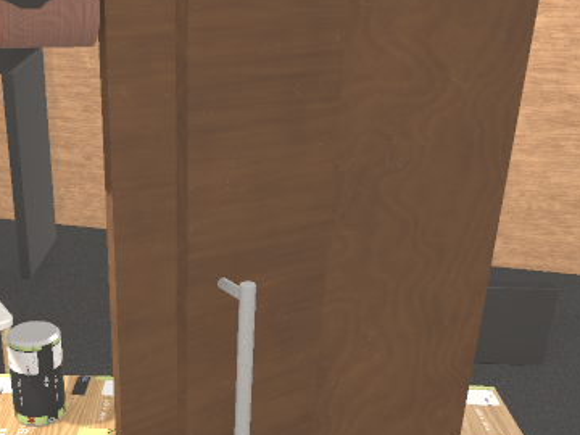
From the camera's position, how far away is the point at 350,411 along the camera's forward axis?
650 millimetres

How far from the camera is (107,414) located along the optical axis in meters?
0.94

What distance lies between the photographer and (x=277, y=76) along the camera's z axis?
49.6 centimetres

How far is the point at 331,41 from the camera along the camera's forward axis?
51.7 cm

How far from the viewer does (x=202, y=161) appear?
1.560 ft

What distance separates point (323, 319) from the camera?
23.84 inches

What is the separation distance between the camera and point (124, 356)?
79.4 centimetres
